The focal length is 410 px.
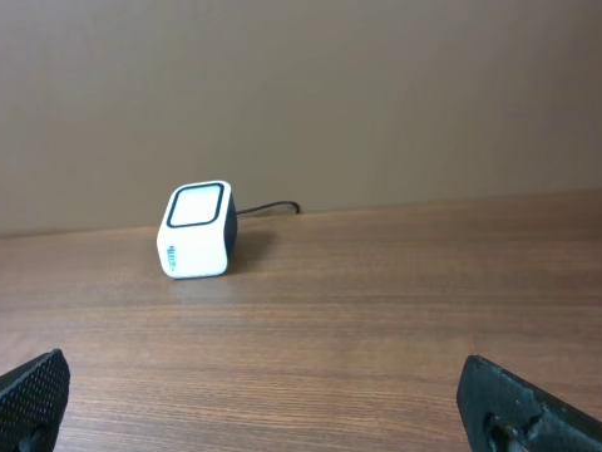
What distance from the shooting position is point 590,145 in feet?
1.790

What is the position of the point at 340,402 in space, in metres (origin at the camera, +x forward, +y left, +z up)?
(0.314, -0.029, -0.134)

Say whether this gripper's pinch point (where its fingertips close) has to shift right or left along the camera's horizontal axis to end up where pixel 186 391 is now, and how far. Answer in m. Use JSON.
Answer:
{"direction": "left", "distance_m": 0.090}

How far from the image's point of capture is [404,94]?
545mm

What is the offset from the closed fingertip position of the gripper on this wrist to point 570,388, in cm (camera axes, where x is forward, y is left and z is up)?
(20.8, -19.7, -8.0)

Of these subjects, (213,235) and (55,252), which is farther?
(55,252)

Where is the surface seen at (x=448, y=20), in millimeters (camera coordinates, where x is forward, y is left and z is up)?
(498, -174, 244)

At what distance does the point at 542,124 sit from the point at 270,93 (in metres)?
0.354

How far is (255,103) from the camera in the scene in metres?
0.576

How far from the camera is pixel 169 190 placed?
25.98 inches

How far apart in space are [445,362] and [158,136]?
50.6 centimetres

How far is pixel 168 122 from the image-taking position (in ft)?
1.985

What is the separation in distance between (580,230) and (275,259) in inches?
13.81

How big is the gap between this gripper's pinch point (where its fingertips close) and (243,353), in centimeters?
29.7

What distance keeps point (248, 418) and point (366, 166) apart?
1.297ft

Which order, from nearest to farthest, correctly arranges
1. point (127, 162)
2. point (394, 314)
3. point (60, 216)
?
point (394, 314)
point (127, 162)
point (60, 216)

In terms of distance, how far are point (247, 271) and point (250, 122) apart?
0.225m

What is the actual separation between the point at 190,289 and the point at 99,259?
21.2 cm

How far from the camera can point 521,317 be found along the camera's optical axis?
37.2 centimetres

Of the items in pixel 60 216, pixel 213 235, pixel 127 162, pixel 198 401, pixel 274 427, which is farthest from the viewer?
pixel 60 216

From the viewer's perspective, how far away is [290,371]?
0.349 meters

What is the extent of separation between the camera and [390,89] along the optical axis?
21.45 inches

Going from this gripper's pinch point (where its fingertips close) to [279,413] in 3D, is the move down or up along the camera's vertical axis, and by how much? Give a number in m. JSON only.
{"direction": "down", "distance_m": 0.109}

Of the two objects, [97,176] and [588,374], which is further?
[97,176]

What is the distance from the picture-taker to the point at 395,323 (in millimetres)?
387

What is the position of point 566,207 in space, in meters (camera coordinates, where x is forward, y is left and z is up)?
(0.535, -0.329, 0.023)

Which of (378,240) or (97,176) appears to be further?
(97,176)
